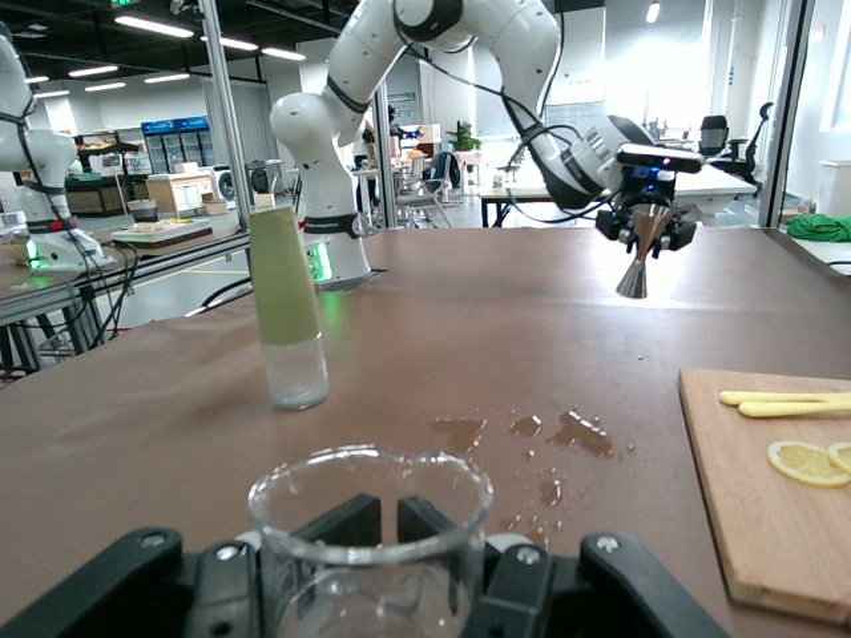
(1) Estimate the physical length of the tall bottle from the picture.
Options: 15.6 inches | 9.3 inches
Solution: 9.3 inches
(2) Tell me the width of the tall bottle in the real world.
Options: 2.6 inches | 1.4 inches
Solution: 2.6 inches
